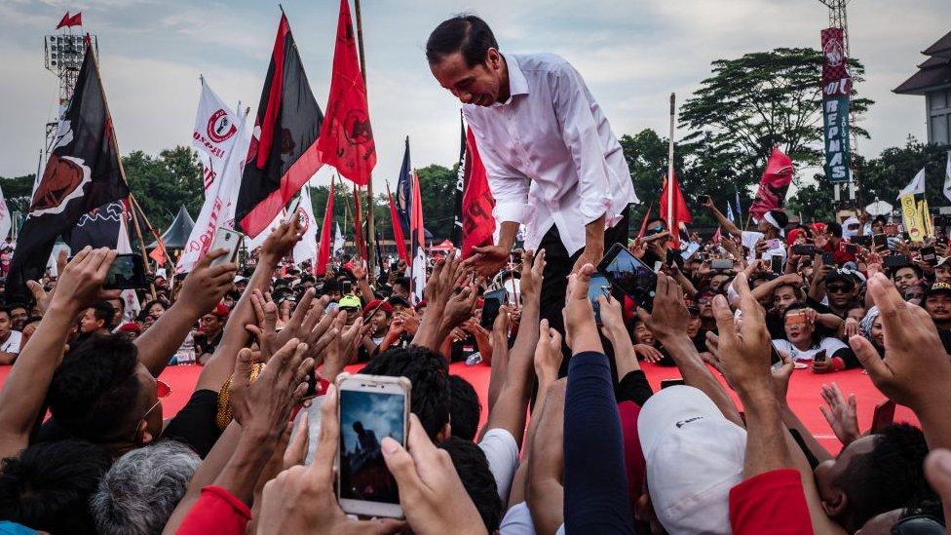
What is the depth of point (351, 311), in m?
7.680
